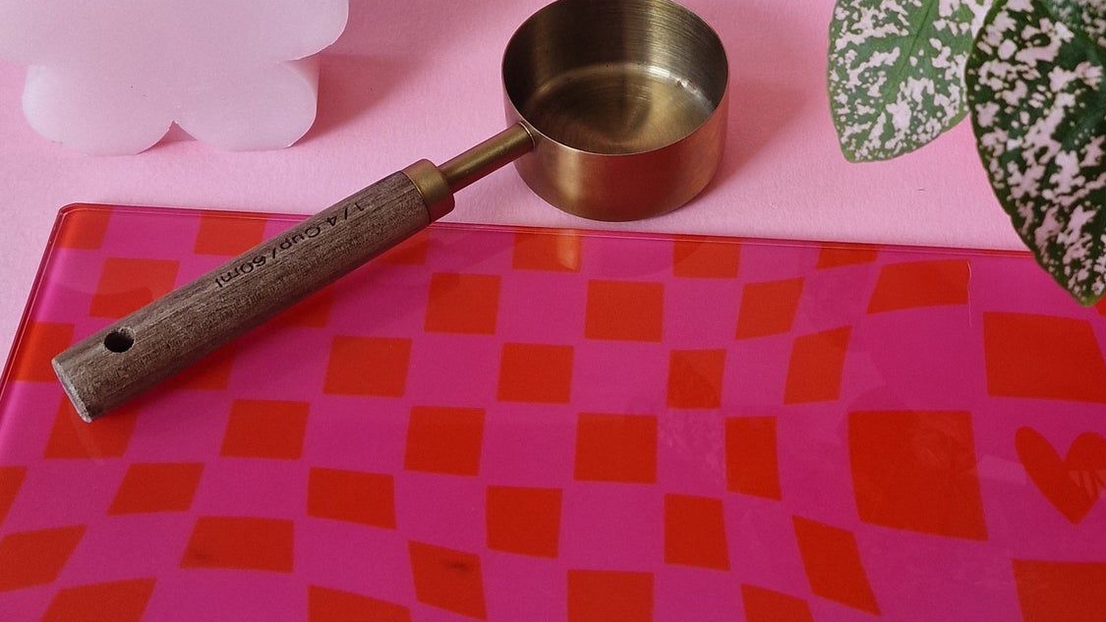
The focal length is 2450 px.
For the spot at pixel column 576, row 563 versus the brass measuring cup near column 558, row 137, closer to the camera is the spot at pixel column 576, row 563.
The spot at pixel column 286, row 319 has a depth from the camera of 59 cm.
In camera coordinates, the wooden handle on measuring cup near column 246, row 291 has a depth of 57 cm.
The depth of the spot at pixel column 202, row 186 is 62 cm.
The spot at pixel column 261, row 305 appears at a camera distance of 57 cm.
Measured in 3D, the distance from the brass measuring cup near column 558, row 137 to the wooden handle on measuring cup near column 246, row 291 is 11 cm.
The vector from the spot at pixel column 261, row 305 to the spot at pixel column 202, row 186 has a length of 6 cm.
